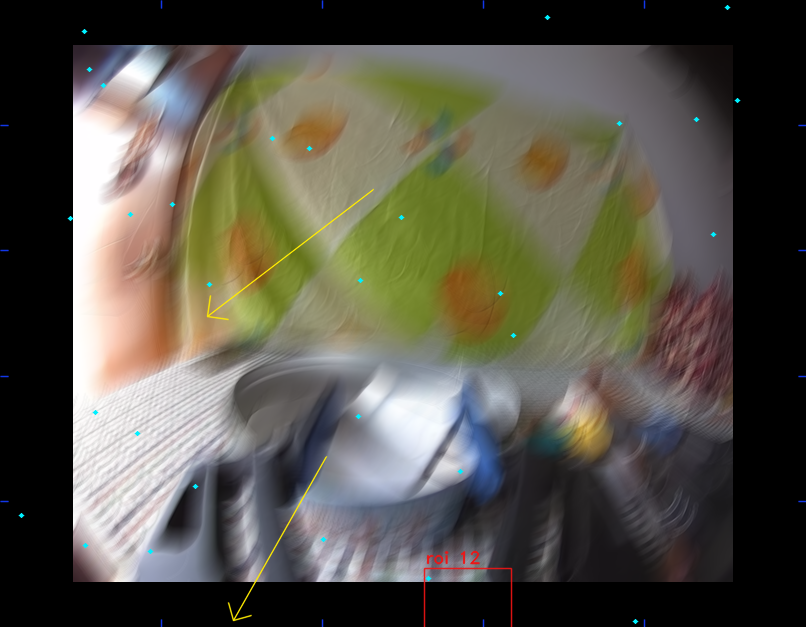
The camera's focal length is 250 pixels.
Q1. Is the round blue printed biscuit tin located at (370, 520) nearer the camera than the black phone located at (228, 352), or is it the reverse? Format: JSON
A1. {"estimate": "round blue printed biscuit tin"}

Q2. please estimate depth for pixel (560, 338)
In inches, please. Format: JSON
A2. {"estimate_in": 21.5}

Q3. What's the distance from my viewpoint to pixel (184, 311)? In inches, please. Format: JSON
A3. {"estimate_in": 19.0}

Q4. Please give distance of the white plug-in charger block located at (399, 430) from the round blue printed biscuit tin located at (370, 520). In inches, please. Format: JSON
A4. {"estimate_in": 2.4}

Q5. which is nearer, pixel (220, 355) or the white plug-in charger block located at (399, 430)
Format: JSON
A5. {"estimate": "white plug-in charger block located at (399, 430)"}

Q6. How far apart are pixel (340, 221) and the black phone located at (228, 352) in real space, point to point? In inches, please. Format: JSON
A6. {"estimate_in": 14.1}

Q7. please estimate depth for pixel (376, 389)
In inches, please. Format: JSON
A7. {"estimate_in": 4.7}

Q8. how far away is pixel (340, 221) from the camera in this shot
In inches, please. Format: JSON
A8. {"estimate_in": 19.2}

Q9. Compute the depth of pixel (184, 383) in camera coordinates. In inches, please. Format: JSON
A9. {"estimate_in": 11.3}

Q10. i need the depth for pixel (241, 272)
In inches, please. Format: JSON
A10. {"estimate_in": 19.2}

